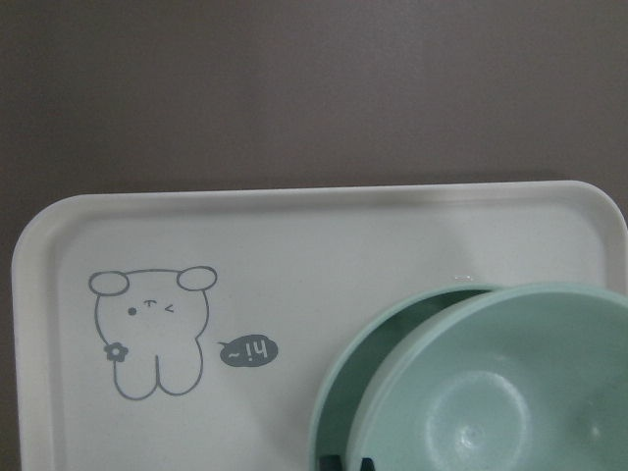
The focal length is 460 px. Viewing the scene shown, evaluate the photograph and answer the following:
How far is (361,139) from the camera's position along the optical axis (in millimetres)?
233

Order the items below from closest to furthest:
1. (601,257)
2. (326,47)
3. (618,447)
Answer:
(618,447) < (326,47) < (601,257)

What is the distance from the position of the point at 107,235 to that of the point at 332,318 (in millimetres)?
115

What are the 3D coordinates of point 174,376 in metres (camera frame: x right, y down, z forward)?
(-0.067, 0.066, 0.219)

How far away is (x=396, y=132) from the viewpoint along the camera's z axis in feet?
0.772

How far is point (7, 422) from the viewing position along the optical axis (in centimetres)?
20.8

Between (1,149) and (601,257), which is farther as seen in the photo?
(601,257)

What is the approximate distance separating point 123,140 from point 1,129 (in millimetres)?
54

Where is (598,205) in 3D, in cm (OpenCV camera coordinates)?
(15.5, -1.8, 24.9)

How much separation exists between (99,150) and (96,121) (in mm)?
14

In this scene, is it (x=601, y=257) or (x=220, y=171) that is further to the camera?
(x=601, y=257)

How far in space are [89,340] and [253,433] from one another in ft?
0.295

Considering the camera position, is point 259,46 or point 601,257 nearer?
point 259,46

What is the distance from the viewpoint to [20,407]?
0.203 m

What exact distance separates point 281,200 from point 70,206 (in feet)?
0.313

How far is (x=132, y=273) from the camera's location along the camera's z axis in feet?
0.708

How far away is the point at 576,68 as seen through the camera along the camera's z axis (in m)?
0.249

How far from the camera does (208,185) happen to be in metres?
0.222

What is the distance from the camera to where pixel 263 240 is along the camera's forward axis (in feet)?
0.737

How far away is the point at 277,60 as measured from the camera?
0.744 ft

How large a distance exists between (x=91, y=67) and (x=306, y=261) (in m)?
0.137

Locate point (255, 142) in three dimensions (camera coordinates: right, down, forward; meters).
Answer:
(-0.029, -0.047, 0.225)

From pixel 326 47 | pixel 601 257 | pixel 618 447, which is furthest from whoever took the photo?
pixel 601 257
